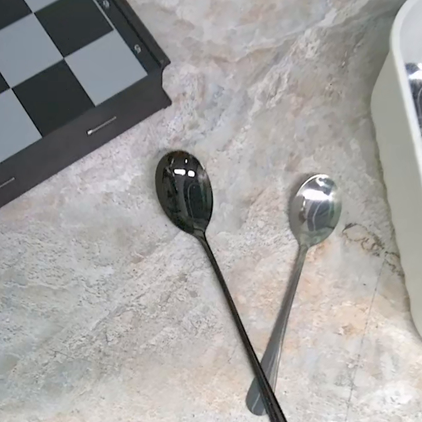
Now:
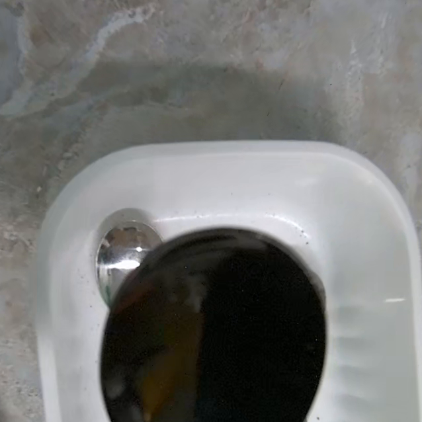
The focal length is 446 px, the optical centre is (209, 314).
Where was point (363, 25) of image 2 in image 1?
out of view
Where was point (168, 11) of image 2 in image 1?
out of view
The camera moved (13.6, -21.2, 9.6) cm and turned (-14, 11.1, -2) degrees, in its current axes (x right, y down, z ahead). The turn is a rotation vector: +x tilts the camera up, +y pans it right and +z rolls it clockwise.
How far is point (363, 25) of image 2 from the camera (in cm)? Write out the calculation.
Match in image 1: out of view, so can't triangulate
Depth by eye ≈ 26.2 cm
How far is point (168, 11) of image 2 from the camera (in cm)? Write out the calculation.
Match in image 1: out of view, so can't triangulate
Depth by eye ≈ 23.5 cm
